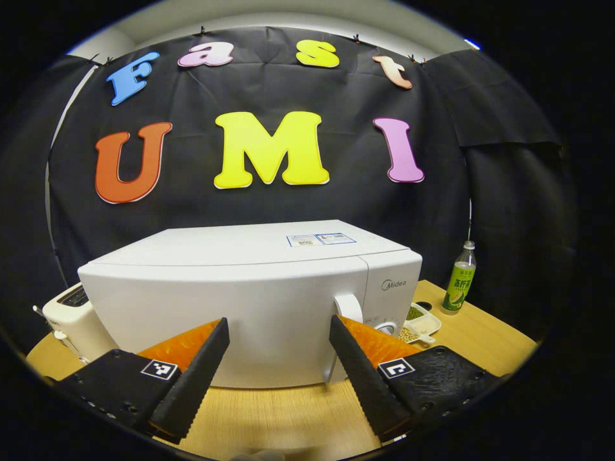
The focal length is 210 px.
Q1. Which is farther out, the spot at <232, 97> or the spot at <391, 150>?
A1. the spot at <391, 150>

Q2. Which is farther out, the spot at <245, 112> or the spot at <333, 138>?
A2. the spot at <333, 138>

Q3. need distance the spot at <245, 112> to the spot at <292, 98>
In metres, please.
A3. approx. 0.170 metres

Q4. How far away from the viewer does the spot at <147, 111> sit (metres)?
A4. approx. 0.403 metres

